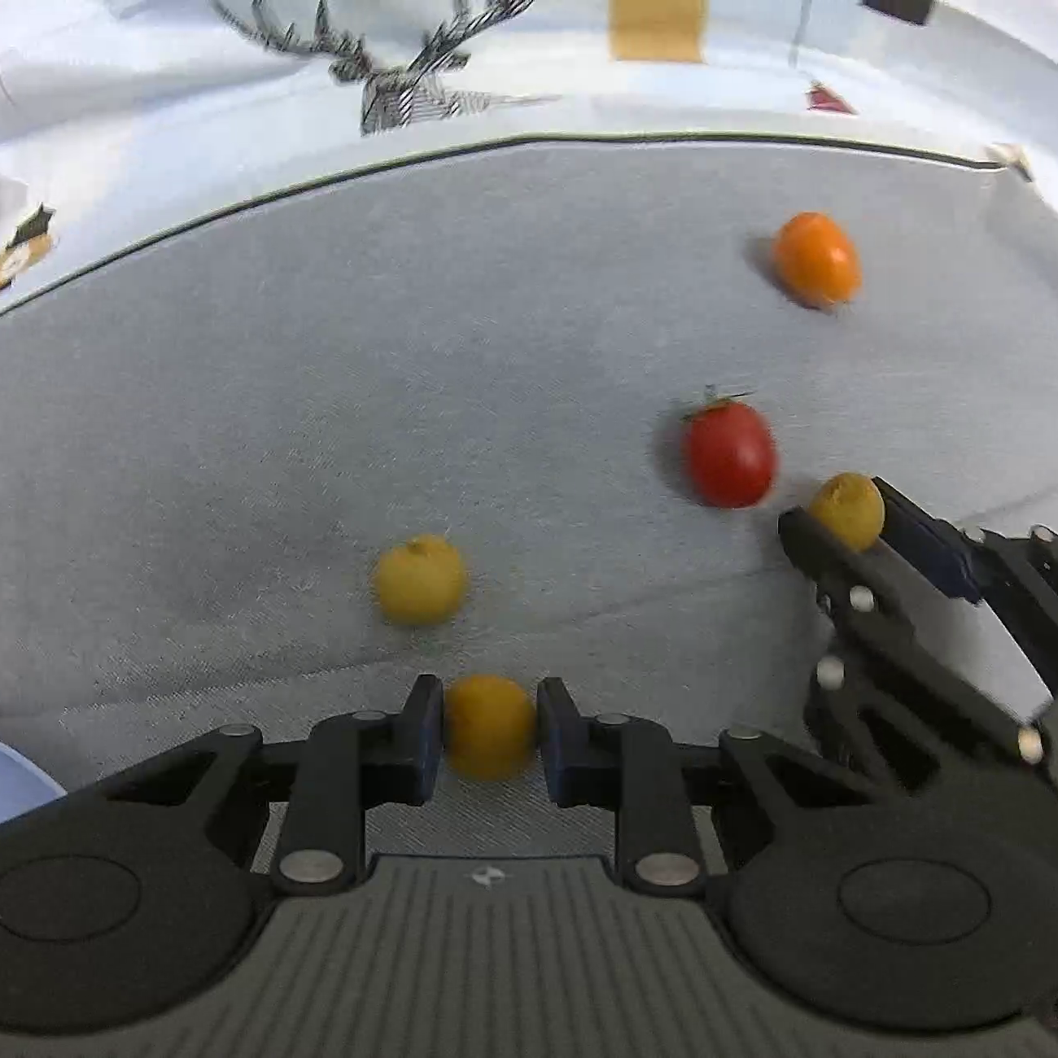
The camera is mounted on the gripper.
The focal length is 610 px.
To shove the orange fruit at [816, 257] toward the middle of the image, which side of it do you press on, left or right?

right

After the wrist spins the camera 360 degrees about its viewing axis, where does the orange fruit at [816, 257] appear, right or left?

right

